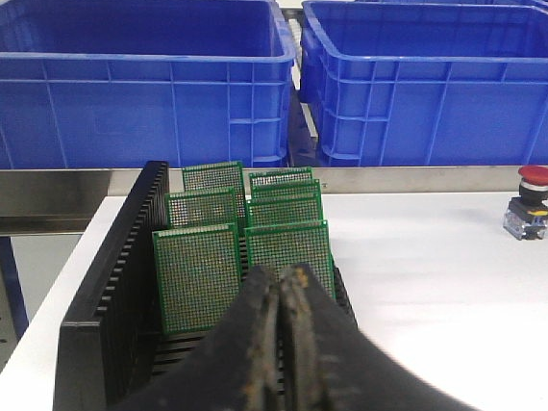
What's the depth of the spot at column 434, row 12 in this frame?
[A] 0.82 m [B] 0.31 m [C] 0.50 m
[A] 0.82 m
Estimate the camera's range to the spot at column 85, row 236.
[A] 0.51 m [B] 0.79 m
[A] 0.51 m
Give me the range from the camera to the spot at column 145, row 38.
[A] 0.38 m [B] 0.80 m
[B] 0.80 m
